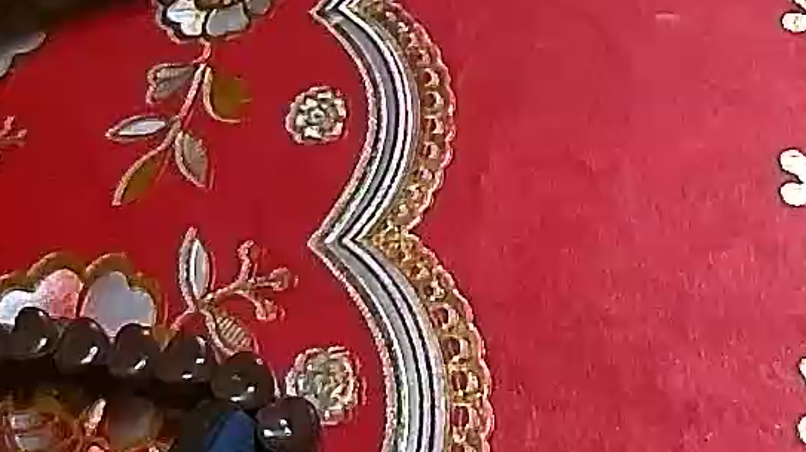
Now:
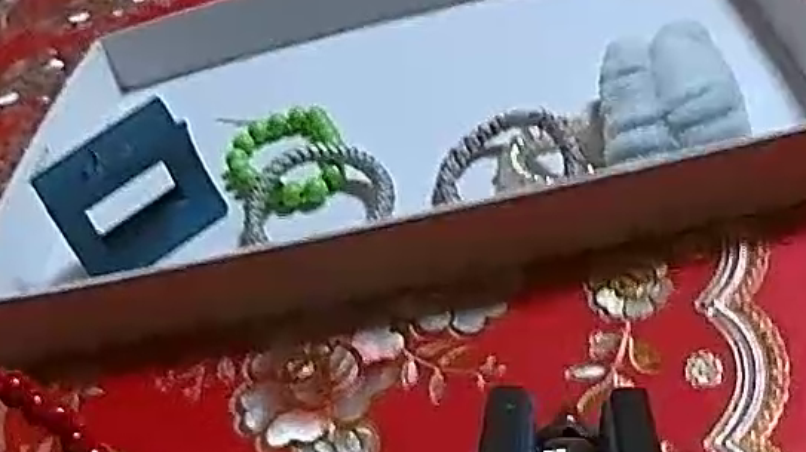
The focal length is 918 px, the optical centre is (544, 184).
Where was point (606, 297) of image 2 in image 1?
[181, 9]
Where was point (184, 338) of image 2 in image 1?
out of view
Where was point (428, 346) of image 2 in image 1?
out of view
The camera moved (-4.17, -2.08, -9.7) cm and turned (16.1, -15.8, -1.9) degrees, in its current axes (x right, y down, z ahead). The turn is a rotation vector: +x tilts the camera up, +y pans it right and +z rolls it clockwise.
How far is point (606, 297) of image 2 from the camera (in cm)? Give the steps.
In image 1: (181, 9)
Lens distortion: too large to triangulate
Depth ≈ 28.7 cm
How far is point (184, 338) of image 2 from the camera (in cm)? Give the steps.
In image 1: out of view, so can't triangulate
Depth ≈ 30.4 cm
